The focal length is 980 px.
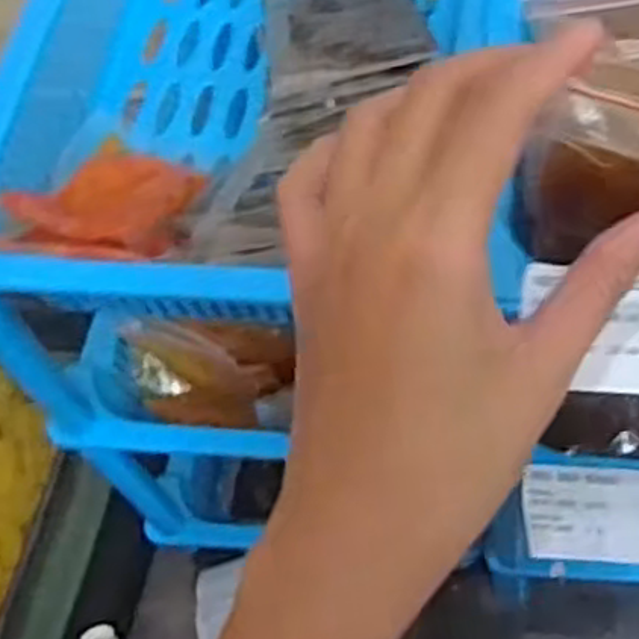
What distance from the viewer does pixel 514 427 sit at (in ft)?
0.739

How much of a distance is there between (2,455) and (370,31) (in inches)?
14.27

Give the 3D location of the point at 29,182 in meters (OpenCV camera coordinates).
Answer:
(-0.112, -0.055, 0.424)

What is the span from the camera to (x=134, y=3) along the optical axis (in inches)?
19.86

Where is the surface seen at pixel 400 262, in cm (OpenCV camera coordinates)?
(1.8, -1.3, 21.5)

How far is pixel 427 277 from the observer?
0.702ft

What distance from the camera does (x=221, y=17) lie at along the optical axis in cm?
49.4

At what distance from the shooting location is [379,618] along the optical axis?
23.1 cm

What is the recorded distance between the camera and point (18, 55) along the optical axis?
0.431 meters

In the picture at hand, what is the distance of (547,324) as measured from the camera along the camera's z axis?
23.4 centimetres

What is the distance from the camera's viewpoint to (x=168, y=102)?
0.466 meters

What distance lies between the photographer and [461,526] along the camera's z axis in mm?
228

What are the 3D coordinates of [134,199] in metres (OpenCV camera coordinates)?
(-0.070, -0.047, 0.406)
